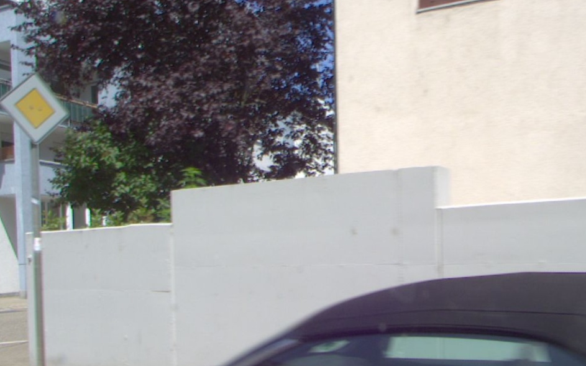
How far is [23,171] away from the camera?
24525 mm

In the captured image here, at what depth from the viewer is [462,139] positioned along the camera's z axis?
6.75m

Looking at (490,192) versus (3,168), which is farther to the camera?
(3,168)

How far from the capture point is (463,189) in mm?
6684

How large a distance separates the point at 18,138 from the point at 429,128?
21.3m

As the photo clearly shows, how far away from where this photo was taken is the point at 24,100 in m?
5.42

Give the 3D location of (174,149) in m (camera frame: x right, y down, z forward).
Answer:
(-1.59, -0.42, 8.73)

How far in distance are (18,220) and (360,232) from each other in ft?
71.9

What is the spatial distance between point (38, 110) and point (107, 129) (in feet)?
13.5

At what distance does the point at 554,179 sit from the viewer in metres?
6.19

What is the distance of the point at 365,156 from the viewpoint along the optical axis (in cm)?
733

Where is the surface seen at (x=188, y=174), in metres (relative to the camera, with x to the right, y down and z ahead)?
(-1.58, -0.10, 9.79)

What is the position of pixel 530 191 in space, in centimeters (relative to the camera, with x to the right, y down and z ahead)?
(253, 7, 630)

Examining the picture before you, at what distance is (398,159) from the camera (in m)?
7.13

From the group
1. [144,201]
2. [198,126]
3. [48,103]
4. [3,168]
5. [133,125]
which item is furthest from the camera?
[3,168]

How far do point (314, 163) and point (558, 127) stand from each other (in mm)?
6649

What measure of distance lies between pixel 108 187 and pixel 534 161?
20.5 ft

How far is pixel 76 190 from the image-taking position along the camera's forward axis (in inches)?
378

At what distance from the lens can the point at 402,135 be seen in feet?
23.3

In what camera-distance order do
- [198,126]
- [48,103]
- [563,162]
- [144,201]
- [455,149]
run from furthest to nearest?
[198,126] → [144,201] → [455,149] → [563,162] → [48,103]

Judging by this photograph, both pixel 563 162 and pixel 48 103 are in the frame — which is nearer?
pixel 48 103

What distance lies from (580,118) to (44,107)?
5036 mm

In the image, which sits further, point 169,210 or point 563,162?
point 169,210
